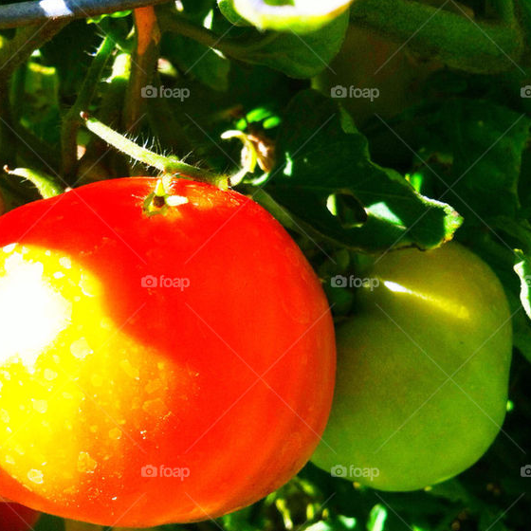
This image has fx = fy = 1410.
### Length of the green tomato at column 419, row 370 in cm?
~5.6 centimetres.

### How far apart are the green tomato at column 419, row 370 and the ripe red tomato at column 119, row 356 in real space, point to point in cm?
~8.6 centimetres.

